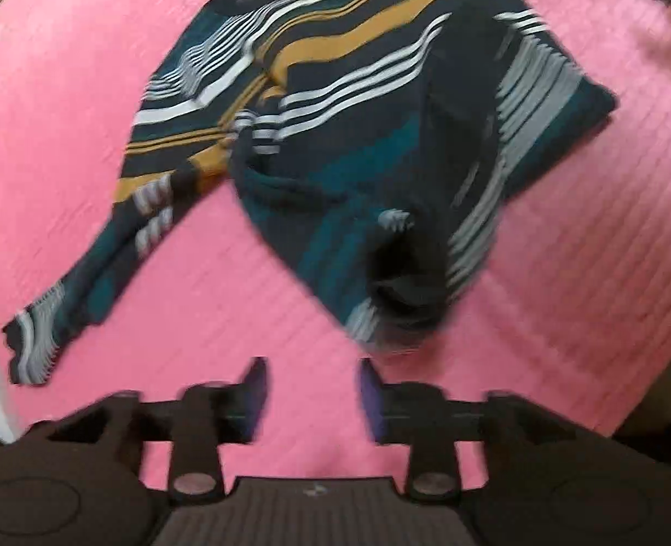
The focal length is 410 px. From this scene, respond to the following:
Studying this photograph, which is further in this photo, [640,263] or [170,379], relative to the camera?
[170,379]

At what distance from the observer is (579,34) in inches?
12.18

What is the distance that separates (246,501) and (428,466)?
3.4 cm

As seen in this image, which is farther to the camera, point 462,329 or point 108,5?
point 108,5

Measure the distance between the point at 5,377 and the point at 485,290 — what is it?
2.068 feet

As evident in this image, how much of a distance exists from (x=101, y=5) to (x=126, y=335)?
2.155 feet

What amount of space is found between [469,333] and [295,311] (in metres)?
0.14

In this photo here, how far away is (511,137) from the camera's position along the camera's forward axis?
301mm

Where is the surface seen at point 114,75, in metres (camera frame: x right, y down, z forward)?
(-0.324, -0.294, 0.485)

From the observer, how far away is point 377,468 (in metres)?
0.30

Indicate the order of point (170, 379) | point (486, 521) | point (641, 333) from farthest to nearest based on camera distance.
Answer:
point (170, 379)
point (641, 333)
point (486, 521)

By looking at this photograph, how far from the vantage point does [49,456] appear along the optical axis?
0.06 m

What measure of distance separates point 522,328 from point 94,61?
0.70 metres

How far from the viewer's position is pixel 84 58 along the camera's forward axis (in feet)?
1.73

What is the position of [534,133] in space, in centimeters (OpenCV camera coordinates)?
(16.7, -11.6, 29.7)

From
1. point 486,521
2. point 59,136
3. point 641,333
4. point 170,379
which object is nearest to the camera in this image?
point 486,521

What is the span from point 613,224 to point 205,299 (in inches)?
14.49

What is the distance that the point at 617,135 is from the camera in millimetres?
284

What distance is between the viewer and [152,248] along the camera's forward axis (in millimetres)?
395

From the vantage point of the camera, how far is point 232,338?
352 millimetres

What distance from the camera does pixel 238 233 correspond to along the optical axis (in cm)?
37.1

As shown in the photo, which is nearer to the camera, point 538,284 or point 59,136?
point 538,284

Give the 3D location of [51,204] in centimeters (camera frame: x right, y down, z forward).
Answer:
(-39.7, -9.8, 46.4)
